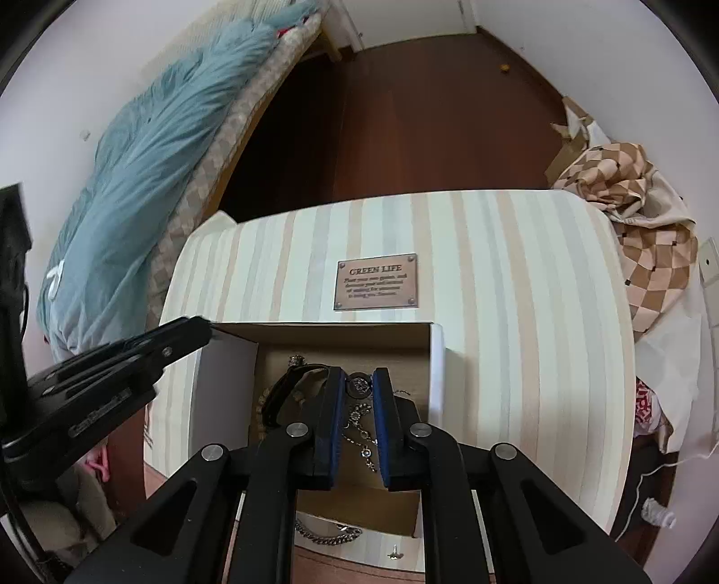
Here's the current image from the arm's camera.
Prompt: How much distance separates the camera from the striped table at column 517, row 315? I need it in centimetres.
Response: 18.9 cm

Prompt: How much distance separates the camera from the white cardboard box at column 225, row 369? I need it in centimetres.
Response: 21.5 cm

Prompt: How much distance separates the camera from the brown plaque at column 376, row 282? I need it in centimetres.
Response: 23.9 cm

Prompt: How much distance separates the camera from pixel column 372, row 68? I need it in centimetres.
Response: 121.6 cm

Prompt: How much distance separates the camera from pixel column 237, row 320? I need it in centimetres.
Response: 28.3 cm

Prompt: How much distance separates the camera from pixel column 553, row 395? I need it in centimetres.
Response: 16.0 cm

